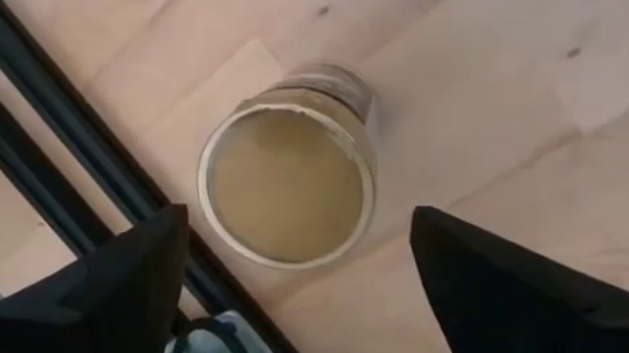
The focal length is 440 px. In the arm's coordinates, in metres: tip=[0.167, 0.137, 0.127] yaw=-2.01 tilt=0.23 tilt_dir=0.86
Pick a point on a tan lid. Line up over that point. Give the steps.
Tan lid: at (288, 179)
Where the gripper would land: (315, 186)
Offset right in the image ≈ -0.010 m
Offset up in the image ≈ 0.002 m
Image right, in the arm's axes = (cos(yaw), sin(yaw)) = (cos(-2.01), sin(-2.01)) = (-0.425, -0.905)
Image up, in the arm's axes = (-sin(yaw), cos(yaw)) = (0.905, -0.425)
Move = offset right * image right + offset up * image up = -0.010 * (-0.425, -0.905) + 0.002 * (0.905, -0.425) = (0.006, 0.008) m
New position = tip + move = (0.167, 0.137) + (0.006, 0.008) = (0.173, 0.145) m
Distance to move = sqrt(0.006^2 + 0.008^2) = 0.010 m
Lined up to begin with (within 0.02 m)? 0.010 < 0.02, so yes
